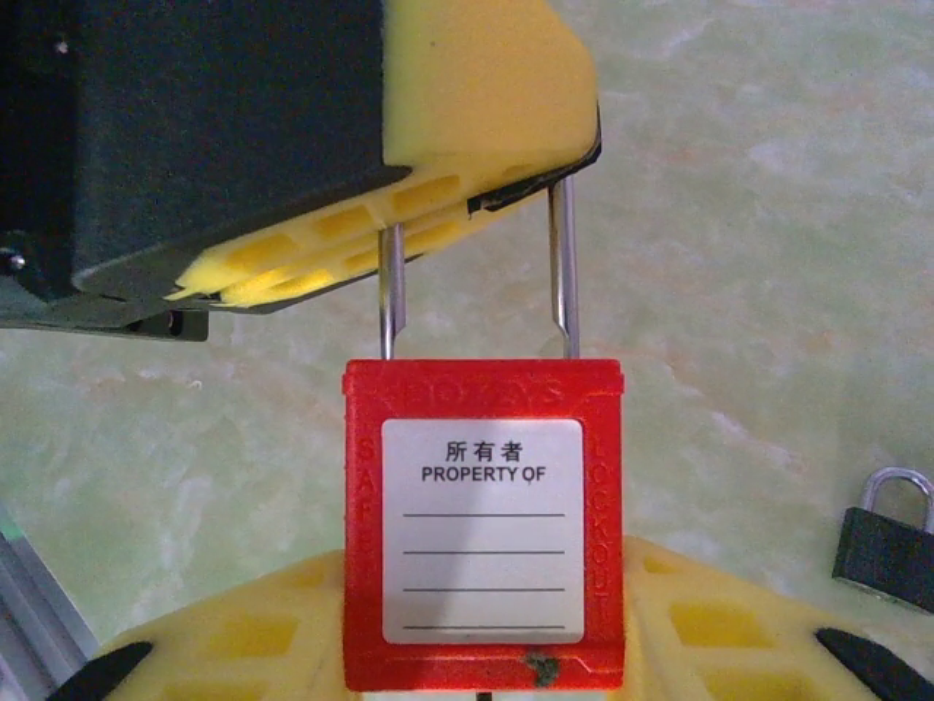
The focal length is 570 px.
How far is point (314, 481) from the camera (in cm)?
27.7
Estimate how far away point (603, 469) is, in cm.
7.7
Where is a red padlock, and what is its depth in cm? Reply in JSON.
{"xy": [482, 519], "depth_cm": 7.6}
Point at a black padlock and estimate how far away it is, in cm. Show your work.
Position in the image: (883, 548)
Edges: (882, 469), (882, 595)
Size in the image = 595 - 469 = 126 px
Physical size ≈ 4.8 cm
Depth = focal length · physical size / size in the image = 570 · 4.8 / 126 = 21.7 cm
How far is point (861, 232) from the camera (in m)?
0.270
